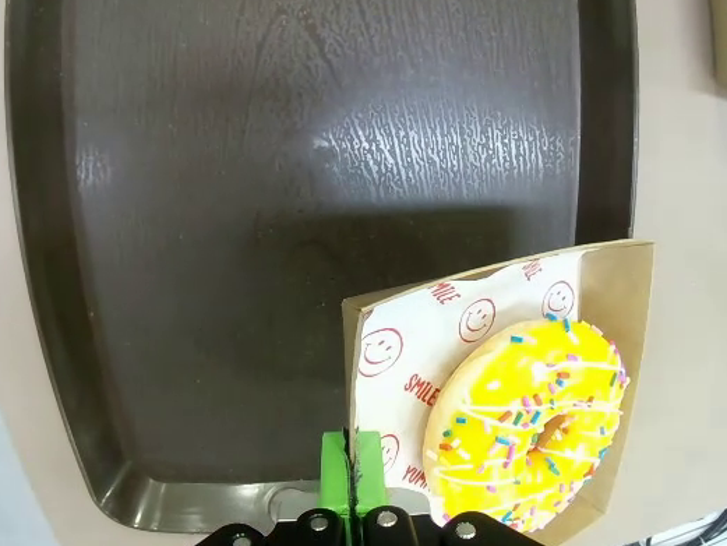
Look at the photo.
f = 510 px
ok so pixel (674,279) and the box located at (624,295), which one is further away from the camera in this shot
pixel (674,279)
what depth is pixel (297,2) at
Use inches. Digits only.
8.2
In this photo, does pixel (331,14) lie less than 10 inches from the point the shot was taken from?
yes
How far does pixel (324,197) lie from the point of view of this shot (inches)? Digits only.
9.2
